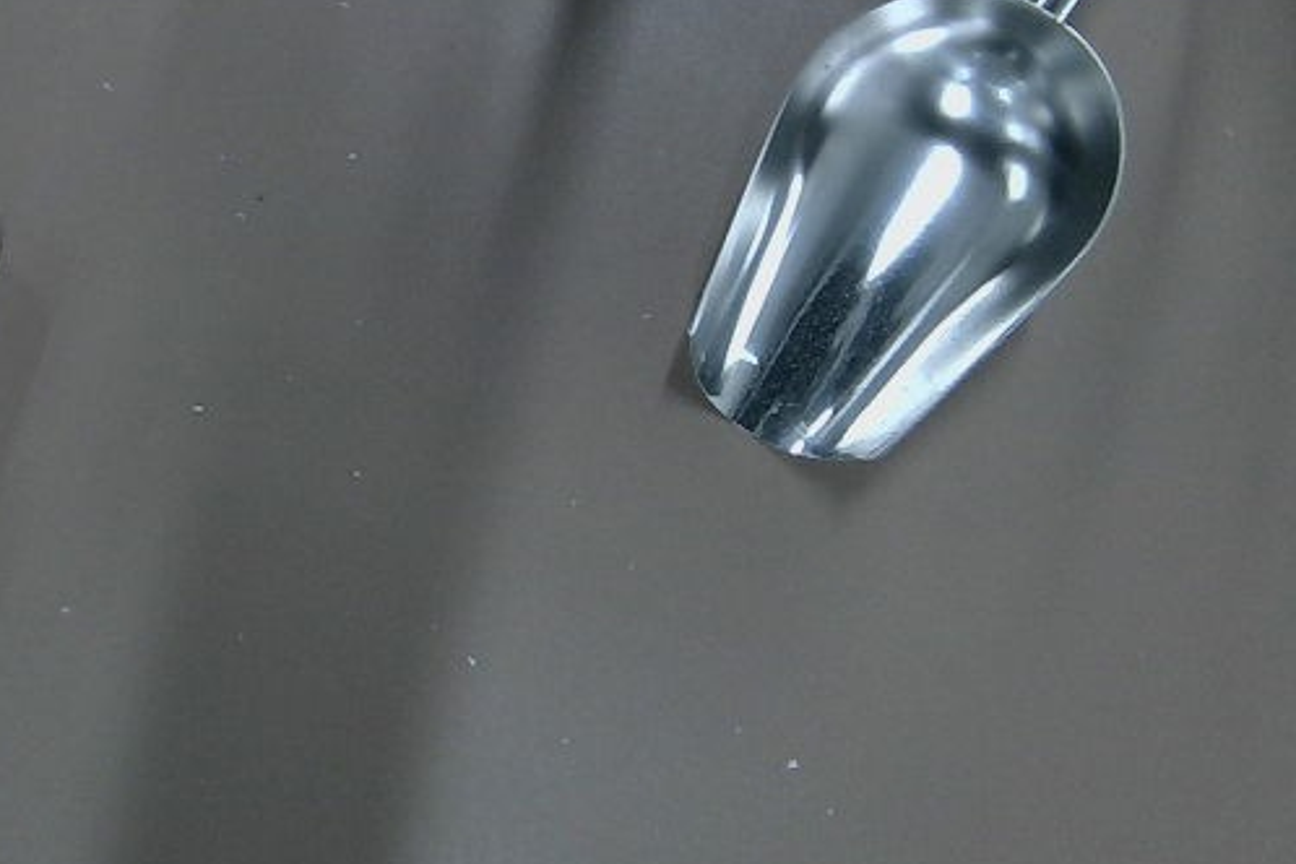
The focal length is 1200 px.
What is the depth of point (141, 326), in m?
0.39
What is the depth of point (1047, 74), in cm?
35.1
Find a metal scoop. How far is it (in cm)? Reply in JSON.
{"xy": [935, 175], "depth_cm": 36.7}
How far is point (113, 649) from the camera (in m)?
0.38
